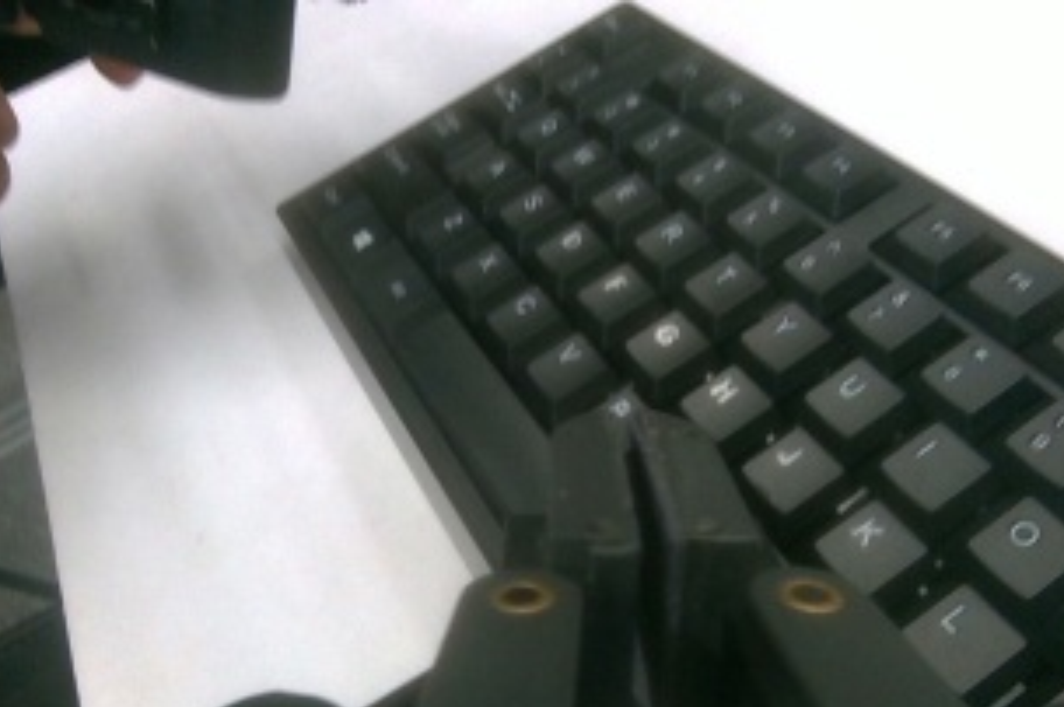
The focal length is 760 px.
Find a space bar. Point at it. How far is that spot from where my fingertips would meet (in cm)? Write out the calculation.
Where the fingertips would meet: at (615, 464), depth ≈ 11.2 cm
Space bar: at (491, 435), depth ≈ 15.8 cm
Ahead = object depth - fingertip depth = 15.8 - 11.2 = 4.6 cm
Right of the fingertips ≈ -2.2 cm
Down from the fingertips ≈ -0.3 cm
Total distance = sqrt(ahead^2 + right^2 + down^2) = sqrt(4.6^2 + (-2.2)^2 + (-0.3)^2) = 5.1 cm
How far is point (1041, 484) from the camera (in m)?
0.13
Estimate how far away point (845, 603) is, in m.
0.07
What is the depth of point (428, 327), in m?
0.18
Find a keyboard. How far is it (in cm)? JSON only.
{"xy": [624, 239], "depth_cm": 18.1}
